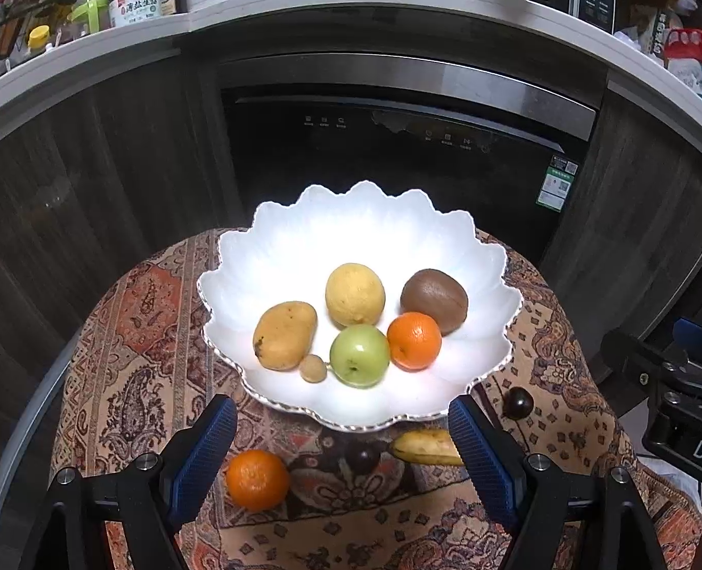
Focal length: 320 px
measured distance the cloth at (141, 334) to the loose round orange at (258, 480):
22.2 centimeters
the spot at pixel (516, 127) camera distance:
35.4 centimeters
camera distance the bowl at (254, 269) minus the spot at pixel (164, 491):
25.3 centimeters
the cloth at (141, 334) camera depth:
29.0 centimeters
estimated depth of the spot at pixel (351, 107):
41.8 centimeters
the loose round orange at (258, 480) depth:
17.3 centimeters
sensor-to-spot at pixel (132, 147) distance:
36.7 centimeters
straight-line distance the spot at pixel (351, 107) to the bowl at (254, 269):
29.0 centimeters
